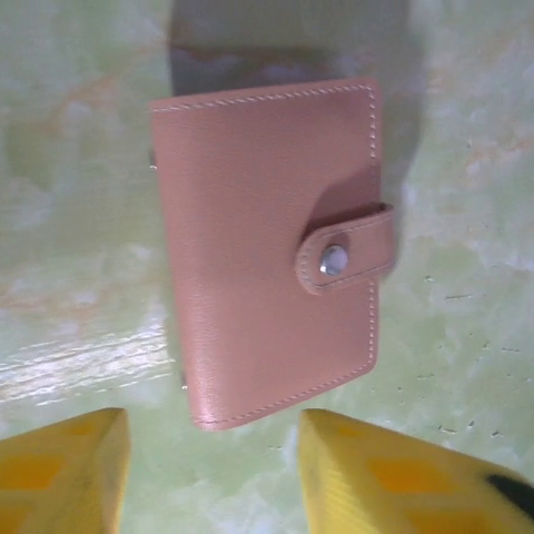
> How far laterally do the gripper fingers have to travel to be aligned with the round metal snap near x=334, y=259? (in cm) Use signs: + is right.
+3.7
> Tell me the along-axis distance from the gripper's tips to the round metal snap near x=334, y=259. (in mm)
51
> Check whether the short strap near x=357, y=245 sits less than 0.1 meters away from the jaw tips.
Yes
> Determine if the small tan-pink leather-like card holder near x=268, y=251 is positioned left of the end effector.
No
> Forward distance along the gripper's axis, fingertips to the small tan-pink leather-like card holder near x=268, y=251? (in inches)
1.9
